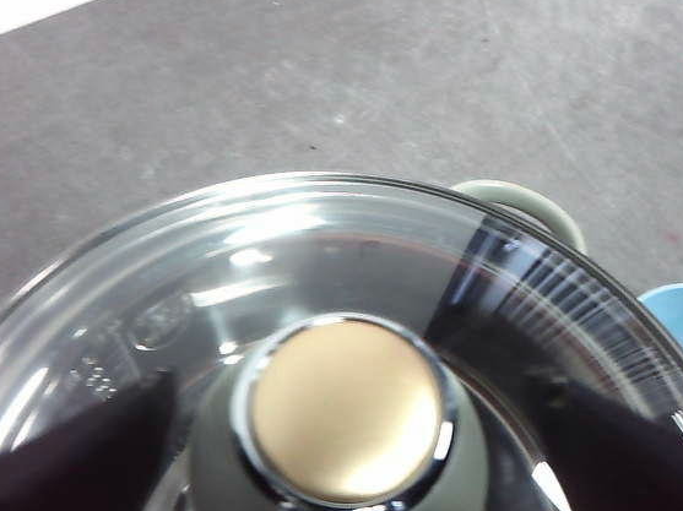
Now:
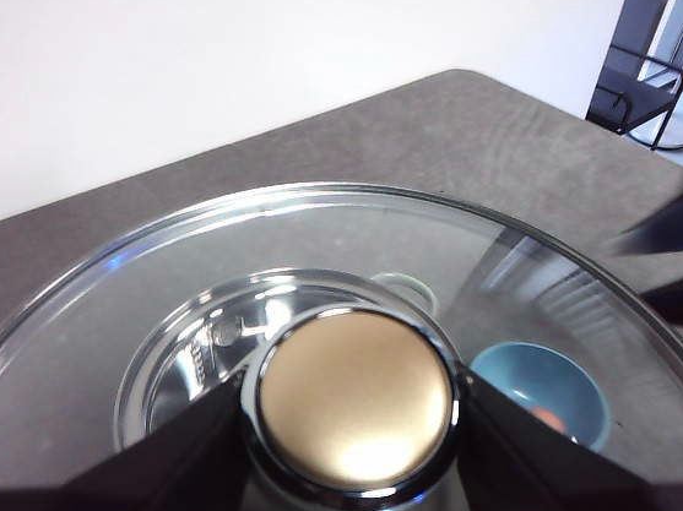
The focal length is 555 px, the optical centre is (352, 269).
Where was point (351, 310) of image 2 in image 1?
moved
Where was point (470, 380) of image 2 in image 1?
on the gripper
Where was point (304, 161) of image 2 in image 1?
[271, 0]
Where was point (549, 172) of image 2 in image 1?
[632, 6]
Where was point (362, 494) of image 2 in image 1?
moved
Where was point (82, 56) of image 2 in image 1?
out of view
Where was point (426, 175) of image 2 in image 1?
[456, 17]
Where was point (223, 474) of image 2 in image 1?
on the gripper
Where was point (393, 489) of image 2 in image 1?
moved
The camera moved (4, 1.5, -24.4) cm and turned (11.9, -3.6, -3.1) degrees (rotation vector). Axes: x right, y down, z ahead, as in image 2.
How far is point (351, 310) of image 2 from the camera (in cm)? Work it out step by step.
Match in image 1: it moved, so can't triangulate
Depth by eye ≈ 11.7 cm
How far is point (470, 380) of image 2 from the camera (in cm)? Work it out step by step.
Match in image 1: it moves with the camera, so can't triangulate
Depth by eye ≈ 11.7 cm
